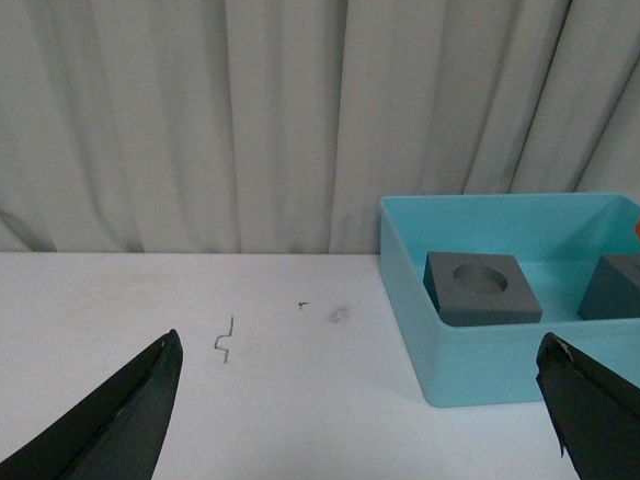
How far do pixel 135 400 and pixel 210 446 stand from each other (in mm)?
318

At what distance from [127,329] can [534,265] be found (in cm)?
51.7

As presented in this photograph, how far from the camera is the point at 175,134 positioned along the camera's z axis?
0.496m

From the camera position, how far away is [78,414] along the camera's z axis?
0.071 m

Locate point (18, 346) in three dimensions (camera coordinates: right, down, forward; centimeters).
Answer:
(-31.8, 11.3, 44.8)

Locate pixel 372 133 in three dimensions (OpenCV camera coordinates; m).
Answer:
(0.058, -0.120, 0.493)

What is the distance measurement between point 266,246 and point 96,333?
234 millimetres

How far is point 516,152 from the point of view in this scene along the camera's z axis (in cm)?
53.3

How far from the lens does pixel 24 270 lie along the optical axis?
1.856ft

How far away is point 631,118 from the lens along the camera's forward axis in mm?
502

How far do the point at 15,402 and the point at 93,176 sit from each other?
269 millimetres

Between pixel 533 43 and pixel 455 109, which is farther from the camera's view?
pixel 455 109

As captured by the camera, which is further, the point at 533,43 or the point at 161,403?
the point at 533,43

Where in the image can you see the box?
(477, 361)

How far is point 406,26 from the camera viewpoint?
43.3 cm

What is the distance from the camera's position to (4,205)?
0.564 m

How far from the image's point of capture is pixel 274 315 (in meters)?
0.497

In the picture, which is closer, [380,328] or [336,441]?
[336,441]
